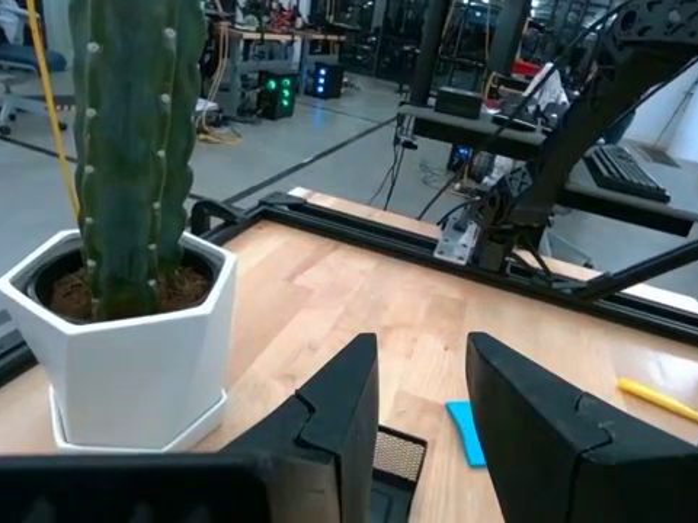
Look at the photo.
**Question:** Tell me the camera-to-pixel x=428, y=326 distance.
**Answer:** I'd estimate 0.572 m.

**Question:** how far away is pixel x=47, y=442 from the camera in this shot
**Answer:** Roughly 0.355 m from the viewpoint.

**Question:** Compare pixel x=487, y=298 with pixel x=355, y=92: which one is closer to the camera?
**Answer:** pixel x=487, y=298

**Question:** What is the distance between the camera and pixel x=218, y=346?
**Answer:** 0.345 m, roughly.

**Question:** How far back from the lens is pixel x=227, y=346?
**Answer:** I'd estimate 0.367 m.

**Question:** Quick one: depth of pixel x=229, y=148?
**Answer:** I'd say 4.025 m.

